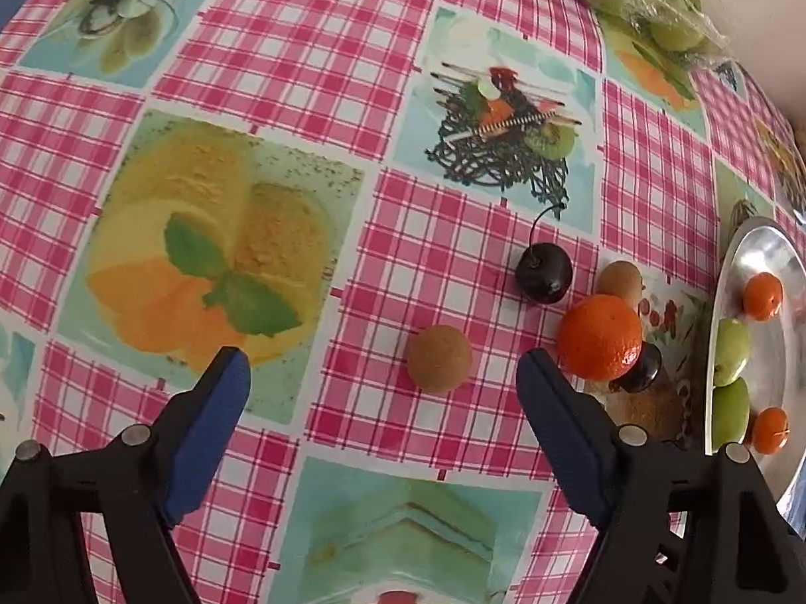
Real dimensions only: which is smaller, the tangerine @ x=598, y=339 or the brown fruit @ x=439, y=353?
the brown fruit

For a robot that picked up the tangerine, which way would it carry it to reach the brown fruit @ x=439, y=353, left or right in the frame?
left

